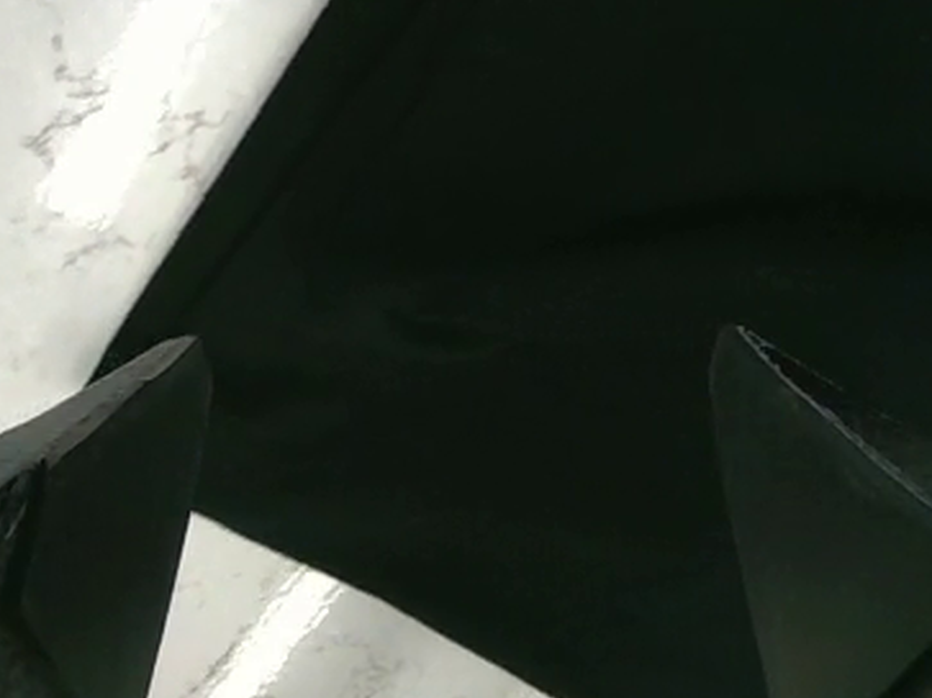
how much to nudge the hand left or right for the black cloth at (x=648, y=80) right: 1.7 in
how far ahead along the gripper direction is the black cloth 3.6 in
